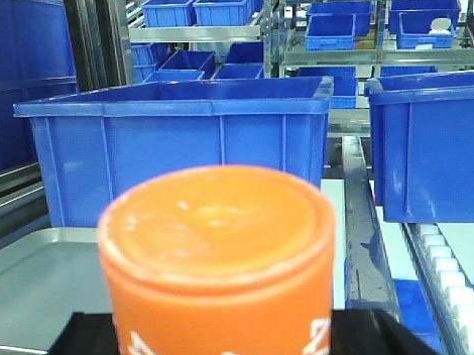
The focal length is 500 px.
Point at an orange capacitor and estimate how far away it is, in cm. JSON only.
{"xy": [220, 275], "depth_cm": 7.7}
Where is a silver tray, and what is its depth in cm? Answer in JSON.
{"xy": [0, 285], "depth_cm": 50.2}
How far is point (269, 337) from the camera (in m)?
0.081
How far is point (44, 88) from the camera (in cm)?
105.0
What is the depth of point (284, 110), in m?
0.509
